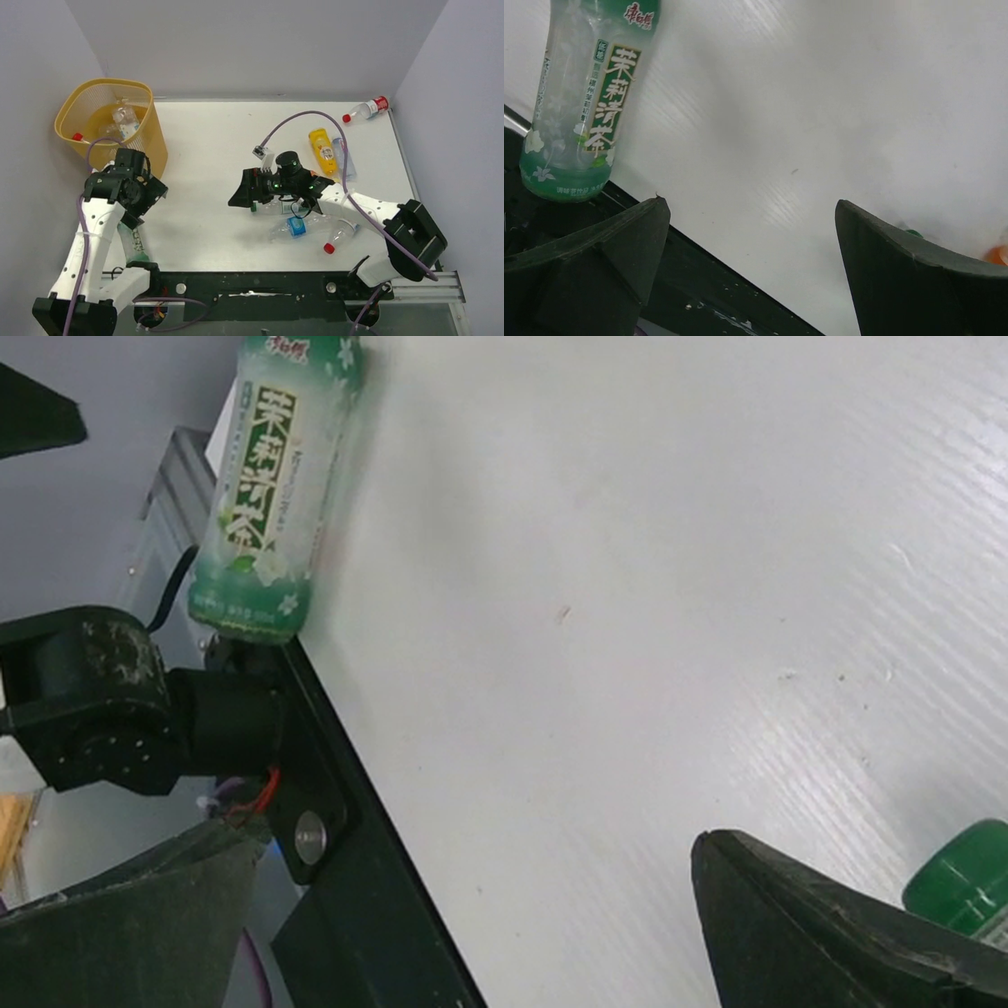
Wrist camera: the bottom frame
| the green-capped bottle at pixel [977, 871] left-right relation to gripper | right |
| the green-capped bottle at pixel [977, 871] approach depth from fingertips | 0.01 m |
